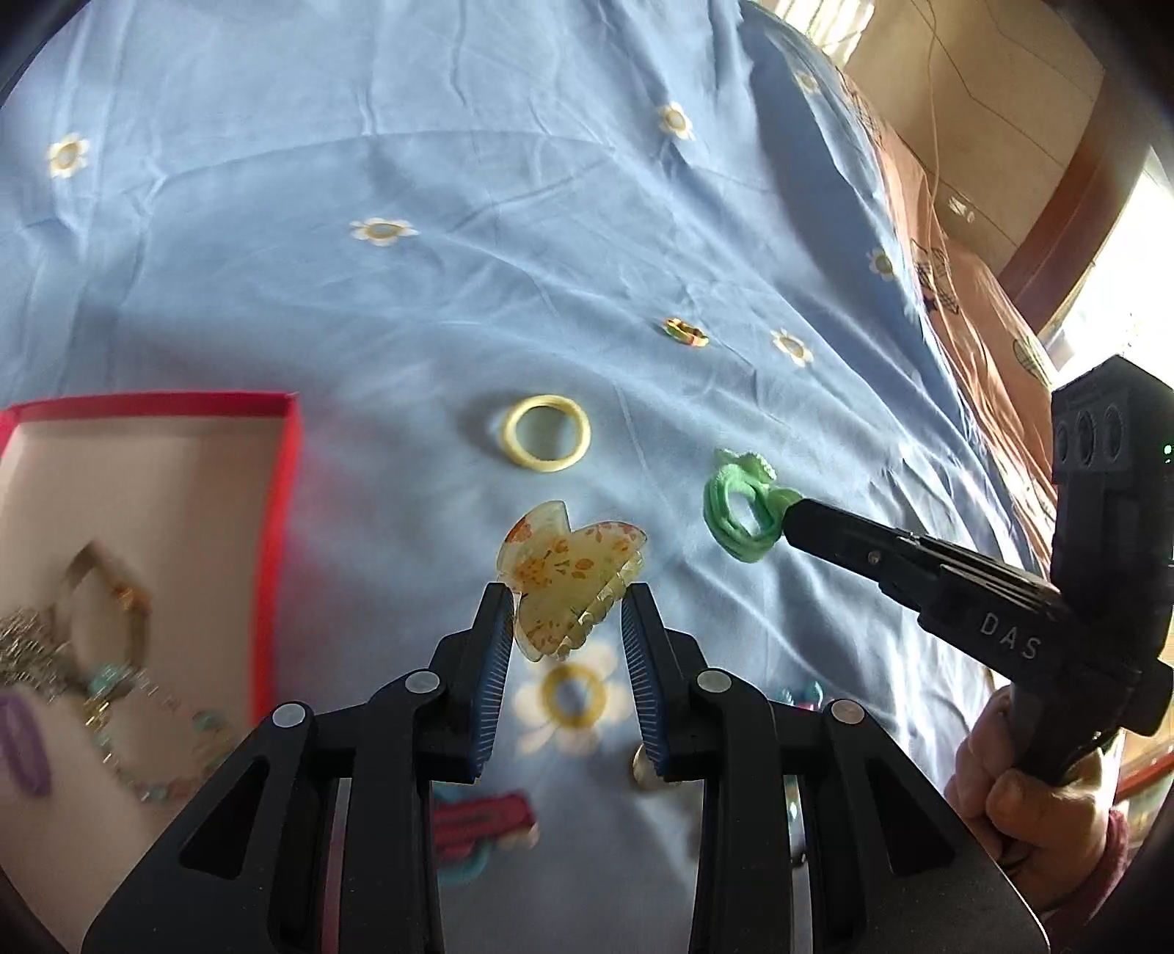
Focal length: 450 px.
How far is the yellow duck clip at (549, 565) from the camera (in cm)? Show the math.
Real span: about 3.3 cm
Opposite edges: (509, 533), (607, 612)
Span in pixels = sqrt((607 - 509)^2 + (612 - 533)^2) = 126 px
Depth = focal length * real span / span in pixels = 450 * 3.3 / 126 = 11.8 cm
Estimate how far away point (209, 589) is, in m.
0.13
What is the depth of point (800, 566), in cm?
21.1
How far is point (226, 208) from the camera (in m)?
0.22
